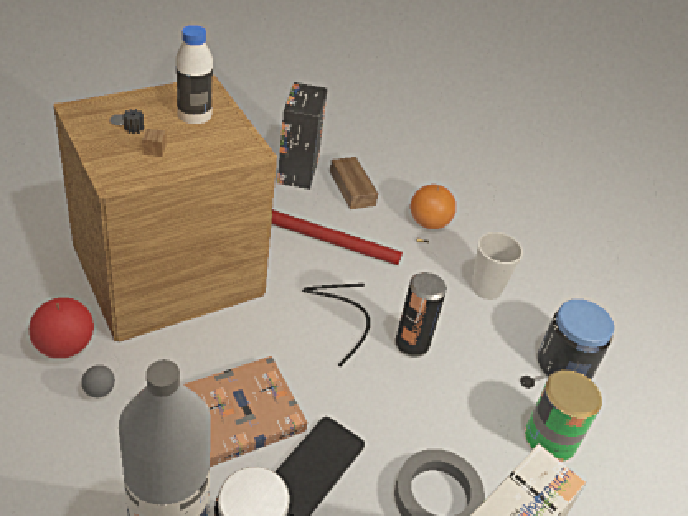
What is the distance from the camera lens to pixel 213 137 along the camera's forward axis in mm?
1066

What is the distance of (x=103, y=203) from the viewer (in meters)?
0.960

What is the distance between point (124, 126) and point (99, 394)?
0.356 m

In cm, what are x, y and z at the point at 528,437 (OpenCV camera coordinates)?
(25.1, 24.4, 109.2)

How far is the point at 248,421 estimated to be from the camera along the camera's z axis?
1048 mm

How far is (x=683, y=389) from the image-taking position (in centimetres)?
120.4

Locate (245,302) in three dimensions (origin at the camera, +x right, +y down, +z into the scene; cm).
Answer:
(-15.2, 6.8, 122.2)

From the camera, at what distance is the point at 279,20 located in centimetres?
188.2

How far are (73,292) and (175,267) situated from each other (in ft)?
0.670

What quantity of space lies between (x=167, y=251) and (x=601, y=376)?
0.667 metres

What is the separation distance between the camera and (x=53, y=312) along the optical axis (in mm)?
1064

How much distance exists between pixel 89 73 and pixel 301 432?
95.0cm

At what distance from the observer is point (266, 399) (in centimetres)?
107.5

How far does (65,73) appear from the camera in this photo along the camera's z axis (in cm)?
160.9

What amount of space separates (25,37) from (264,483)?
1.231 meters

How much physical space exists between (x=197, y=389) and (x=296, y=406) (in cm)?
13.4

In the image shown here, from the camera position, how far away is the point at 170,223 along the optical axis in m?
1.034

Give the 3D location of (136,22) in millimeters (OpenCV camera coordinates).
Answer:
(-480, -544, 1793)
